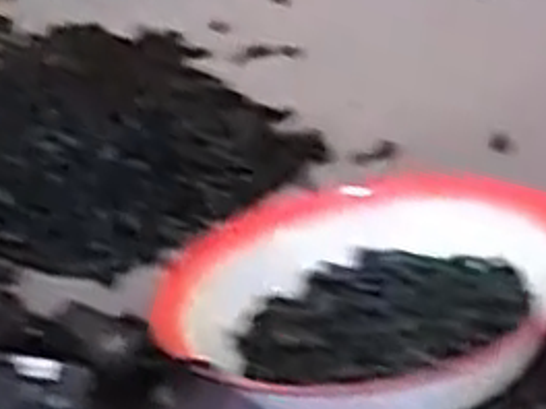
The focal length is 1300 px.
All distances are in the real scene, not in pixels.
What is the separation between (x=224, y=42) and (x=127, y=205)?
1.335ft

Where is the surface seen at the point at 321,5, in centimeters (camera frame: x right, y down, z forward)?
(5.4, -21.7, 143.2)

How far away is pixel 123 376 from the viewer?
2.485 ft

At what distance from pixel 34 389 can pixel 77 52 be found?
0.461 meters

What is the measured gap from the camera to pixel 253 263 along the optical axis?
2.710 feet

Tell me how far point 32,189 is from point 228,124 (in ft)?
0.568

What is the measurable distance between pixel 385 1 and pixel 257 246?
2.141 feet

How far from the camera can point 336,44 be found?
4.367 feet

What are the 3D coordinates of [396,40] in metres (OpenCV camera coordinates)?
(0.125, -0.166, 1.323)

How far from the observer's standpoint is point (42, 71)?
1.073 m

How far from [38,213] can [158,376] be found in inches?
9.51

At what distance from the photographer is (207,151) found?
1.029 m

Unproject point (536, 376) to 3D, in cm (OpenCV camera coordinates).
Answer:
(15.3, 10.0, 74.1)

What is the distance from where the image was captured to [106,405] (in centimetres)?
74.3

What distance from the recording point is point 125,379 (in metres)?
0.757

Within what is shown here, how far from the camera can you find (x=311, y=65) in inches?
50.71

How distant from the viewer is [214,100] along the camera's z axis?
107.9 centimetres

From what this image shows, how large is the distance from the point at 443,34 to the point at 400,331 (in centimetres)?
62.1
